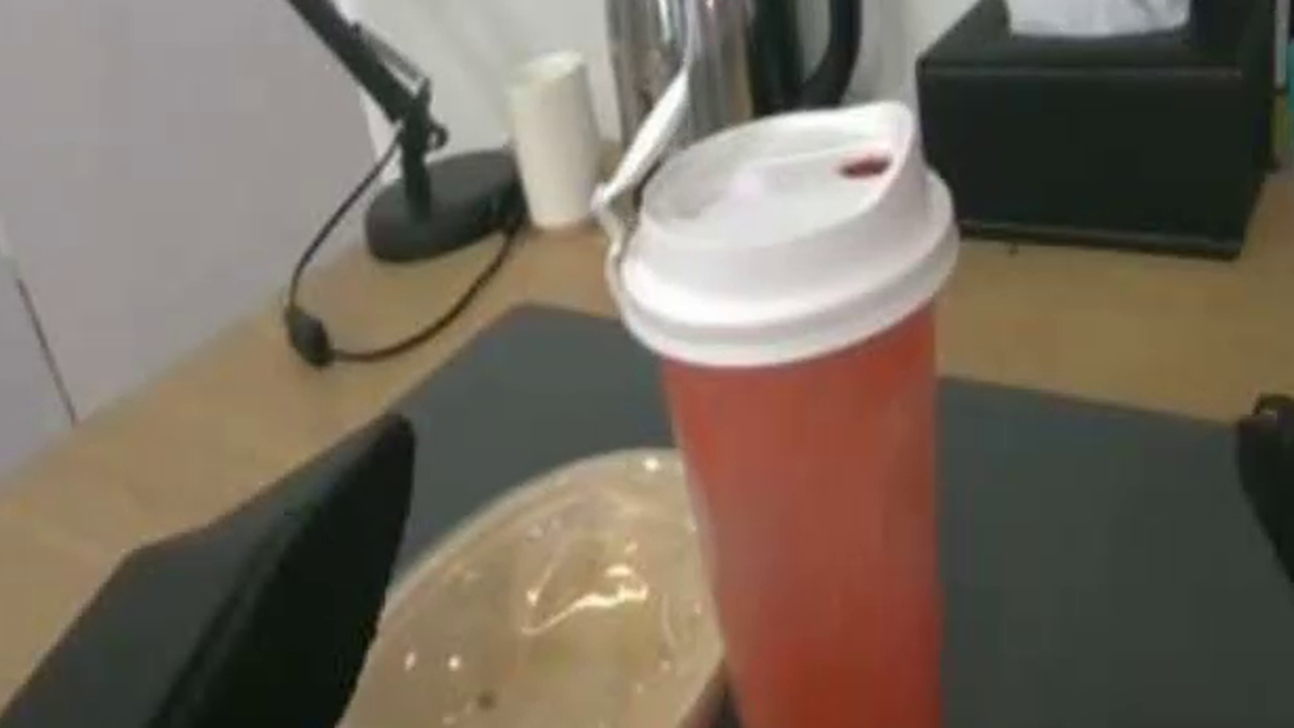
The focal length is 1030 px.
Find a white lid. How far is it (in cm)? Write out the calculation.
Location: (798, 232)
Opposite edges: (615, 289), (946, 190)
Apparent size = √((946 - 615)² + (289 - 190)²) = 345 px
Real size ≈ 8.8 cm
Distance = focal length × real size / apparent size = 1030 × 8.8 / 345 = 26.3 cm
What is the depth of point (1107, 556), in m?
0.444
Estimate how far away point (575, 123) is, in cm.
81.1
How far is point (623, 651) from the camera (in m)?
0.398
